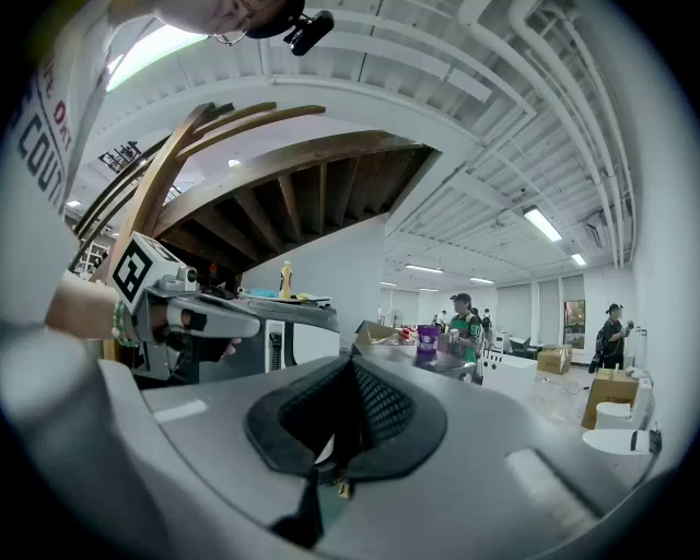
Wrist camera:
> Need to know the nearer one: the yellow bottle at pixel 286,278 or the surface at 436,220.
the yellow bottle at pixel 286,278
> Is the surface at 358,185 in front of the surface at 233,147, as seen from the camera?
no
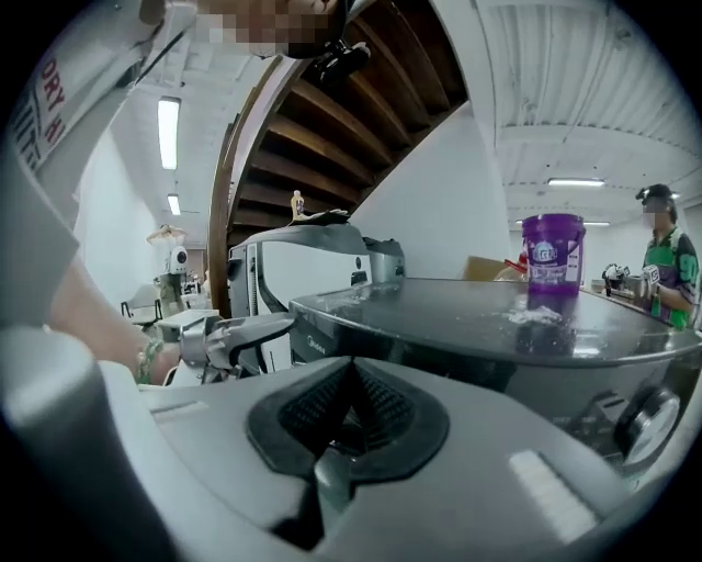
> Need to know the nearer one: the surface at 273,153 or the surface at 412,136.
the surface at 273,153
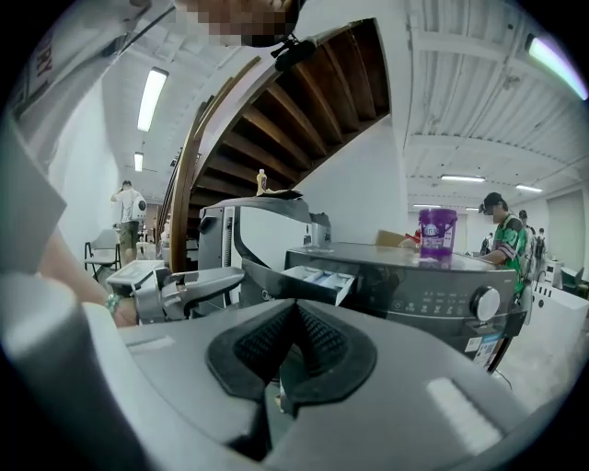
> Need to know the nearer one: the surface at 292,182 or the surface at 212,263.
the surface at 212,263
